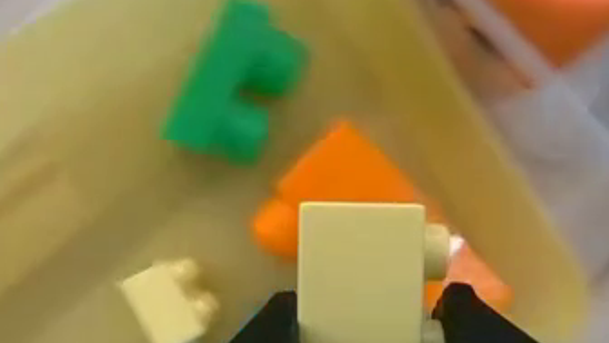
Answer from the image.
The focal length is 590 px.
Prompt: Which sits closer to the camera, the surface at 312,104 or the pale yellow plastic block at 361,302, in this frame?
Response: The pale yellow plastic block at 361,302 is nearer the lens.

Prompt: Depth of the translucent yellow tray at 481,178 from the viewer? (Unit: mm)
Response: About 259 mm from the camera.

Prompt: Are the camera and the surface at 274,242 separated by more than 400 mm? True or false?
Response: False.

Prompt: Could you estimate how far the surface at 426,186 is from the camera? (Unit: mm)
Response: 258 mm, roughly.

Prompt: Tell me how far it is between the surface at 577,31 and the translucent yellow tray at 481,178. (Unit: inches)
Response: Roughly 3 in in a straight line.

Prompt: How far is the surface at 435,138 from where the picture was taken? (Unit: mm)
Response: Maybe 260 mm.

